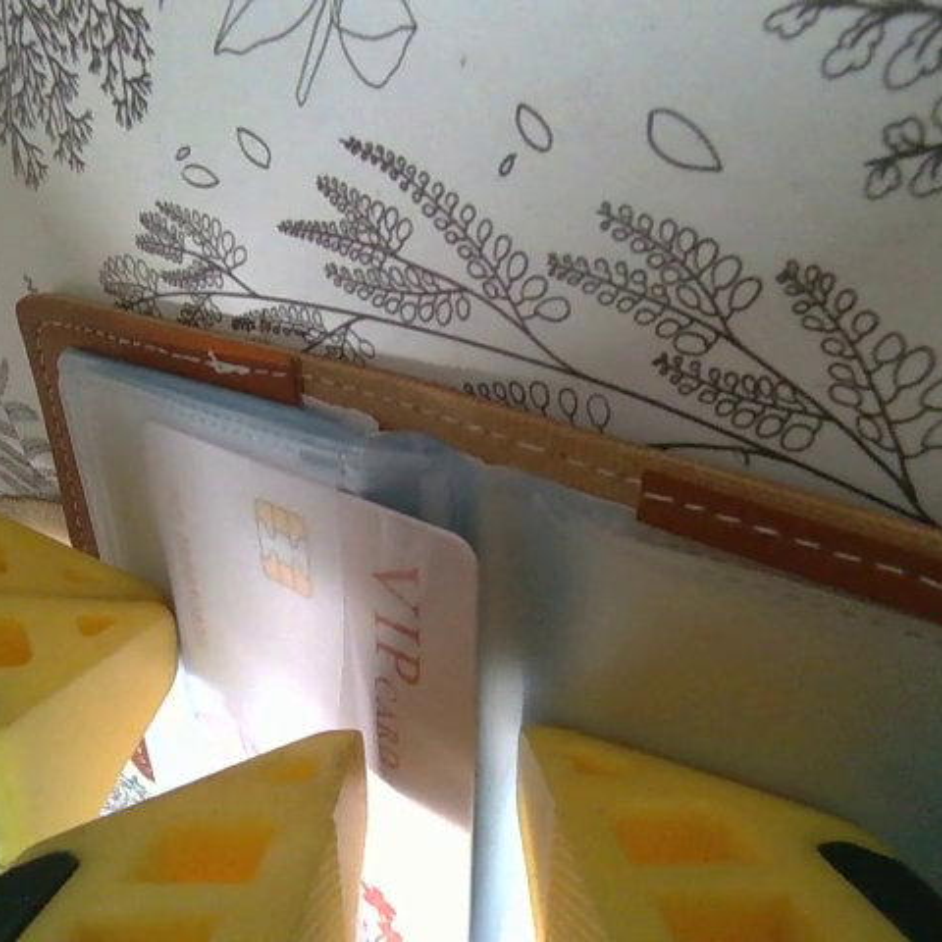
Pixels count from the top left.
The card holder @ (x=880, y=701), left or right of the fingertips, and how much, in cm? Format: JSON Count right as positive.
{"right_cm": 3.7}
